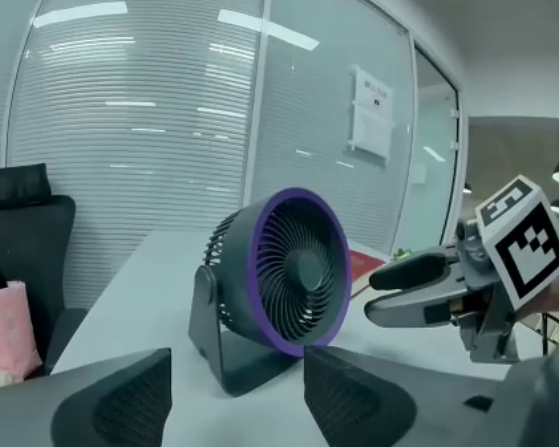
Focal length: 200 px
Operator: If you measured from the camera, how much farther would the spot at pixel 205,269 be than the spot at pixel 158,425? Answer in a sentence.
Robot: The spot at pixel 205,269 is more remote from the camera than the spot at pixel 158,425 by 3.8 inches.
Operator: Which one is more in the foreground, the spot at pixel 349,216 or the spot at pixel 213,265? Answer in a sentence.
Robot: Out of the spot at pixel 349,216 and the spot at pixel 213,265, closest to the camera is the spot at pixel 213,265.
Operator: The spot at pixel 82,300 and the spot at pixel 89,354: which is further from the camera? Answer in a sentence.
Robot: Of the pair the spot at pixel 82,300 and the spot at pixel 89,354, the one farther out is the spot at pixel 82,300.
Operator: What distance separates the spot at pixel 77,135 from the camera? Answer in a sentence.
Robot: The z-distance from the camera to the spot at pixel 77,135 is 20.8 inches.
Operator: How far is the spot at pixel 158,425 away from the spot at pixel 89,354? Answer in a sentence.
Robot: distance from the spot at pixel 158,425 to the spot at pixel 89,354 is roughly 7.3 inches
